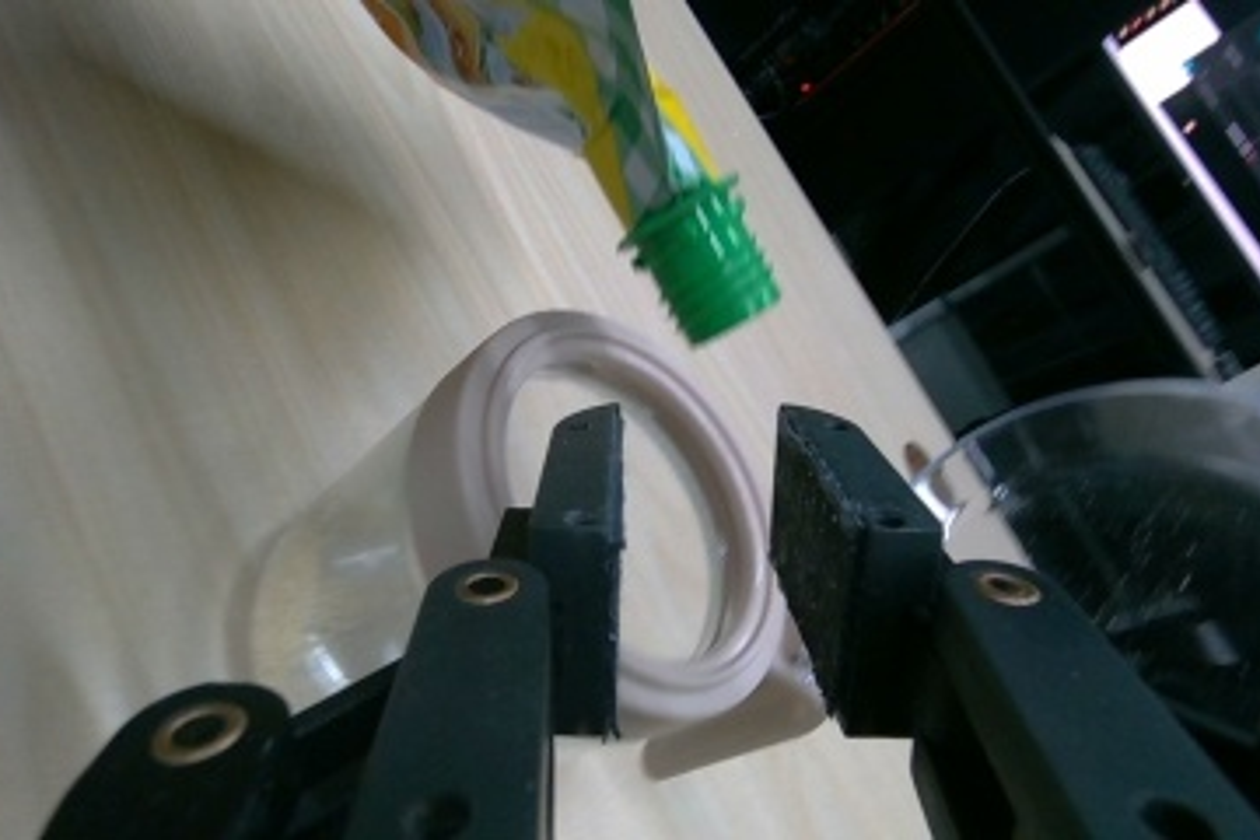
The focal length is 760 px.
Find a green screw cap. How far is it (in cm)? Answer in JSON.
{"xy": [691, 243], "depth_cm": 10.7}
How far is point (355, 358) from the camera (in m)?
0.23
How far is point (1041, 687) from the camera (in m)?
0.06
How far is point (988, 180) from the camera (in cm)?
172.7
